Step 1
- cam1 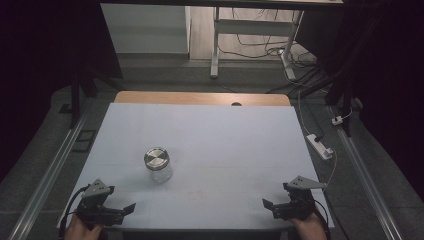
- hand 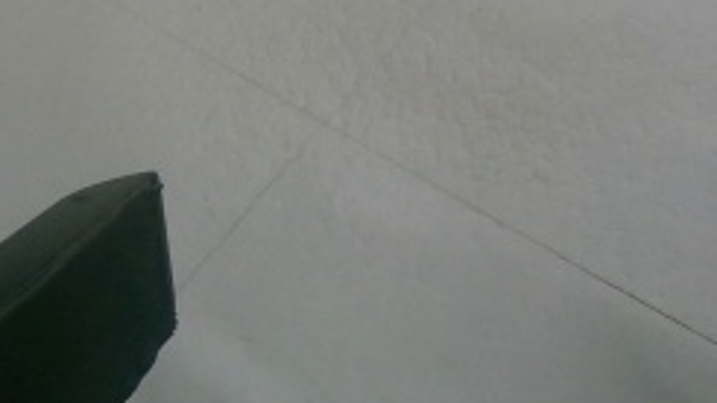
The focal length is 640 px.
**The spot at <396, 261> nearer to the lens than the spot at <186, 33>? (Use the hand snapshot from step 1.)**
Yes

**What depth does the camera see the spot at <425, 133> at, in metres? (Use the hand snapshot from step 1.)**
Roughly 0.163 m

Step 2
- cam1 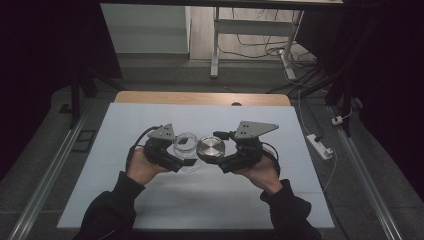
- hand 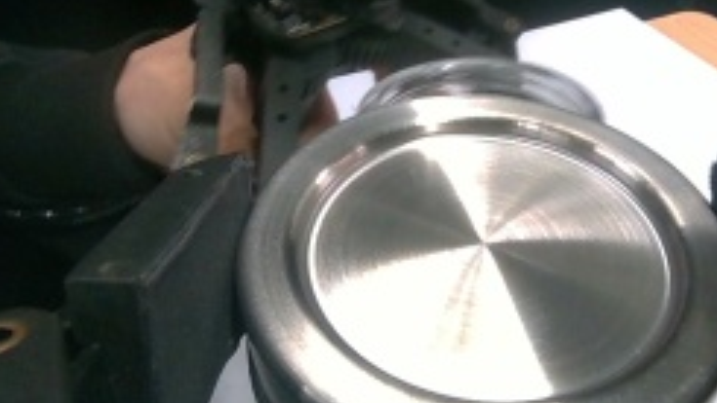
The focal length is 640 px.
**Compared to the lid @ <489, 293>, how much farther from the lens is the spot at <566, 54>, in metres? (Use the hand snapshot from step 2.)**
Roughly 0.465 m

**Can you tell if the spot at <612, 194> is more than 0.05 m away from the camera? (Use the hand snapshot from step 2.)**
Yes

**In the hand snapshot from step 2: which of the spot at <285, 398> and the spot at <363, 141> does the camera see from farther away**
The spot at <363, 141>

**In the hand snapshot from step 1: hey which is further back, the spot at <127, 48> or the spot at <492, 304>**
The spot at <127, 48>

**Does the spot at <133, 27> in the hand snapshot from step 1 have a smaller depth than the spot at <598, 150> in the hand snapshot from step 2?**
No

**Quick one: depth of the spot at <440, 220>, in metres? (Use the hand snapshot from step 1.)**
Roughly 0.152 m

